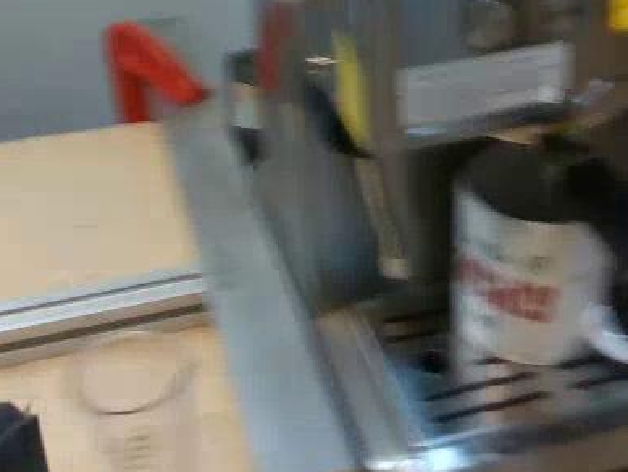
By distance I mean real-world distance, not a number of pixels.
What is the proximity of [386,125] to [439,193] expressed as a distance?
172 millimetres

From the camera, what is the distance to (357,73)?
36.6 centimetres

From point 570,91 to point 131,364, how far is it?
0.810ft

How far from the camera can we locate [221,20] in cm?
87.0

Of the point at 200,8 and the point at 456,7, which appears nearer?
the point at 456,7

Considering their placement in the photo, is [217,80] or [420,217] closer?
[420,217]

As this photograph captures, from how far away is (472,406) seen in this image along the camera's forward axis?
502 mm

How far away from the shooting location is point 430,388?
0.51m

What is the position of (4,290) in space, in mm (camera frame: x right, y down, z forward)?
(-209, 37, 680)

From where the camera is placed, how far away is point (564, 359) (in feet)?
1.72

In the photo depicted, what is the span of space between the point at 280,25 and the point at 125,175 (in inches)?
13.12

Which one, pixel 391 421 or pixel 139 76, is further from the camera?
pixel 139 76

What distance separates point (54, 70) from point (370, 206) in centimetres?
43.4

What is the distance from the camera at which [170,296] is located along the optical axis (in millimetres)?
633

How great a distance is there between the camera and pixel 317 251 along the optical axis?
0.54 meters

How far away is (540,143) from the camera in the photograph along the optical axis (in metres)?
0.44

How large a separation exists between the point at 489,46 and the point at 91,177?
0.49m

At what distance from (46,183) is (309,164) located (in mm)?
342

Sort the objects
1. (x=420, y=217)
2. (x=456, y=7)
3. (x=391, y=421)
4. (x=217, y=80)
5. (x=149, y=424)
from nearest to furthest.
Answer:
1. (x=456, y=7)
2. (x=149, y=424)
3. (x=391, y=421)
4. (x=420, y=217)
5. (x=217, y=80)

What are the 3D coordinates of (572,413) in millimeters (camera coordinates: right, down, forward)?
(133, 91, 496)

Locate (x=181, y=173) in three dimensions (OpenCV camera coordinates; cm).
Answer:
(-9.3, -4.4, 69.7)

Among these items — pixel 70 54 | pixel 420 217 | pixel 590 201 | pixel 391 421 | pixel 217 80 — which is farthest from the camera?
pixel 70 54

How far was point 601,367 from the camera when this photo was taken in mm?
520
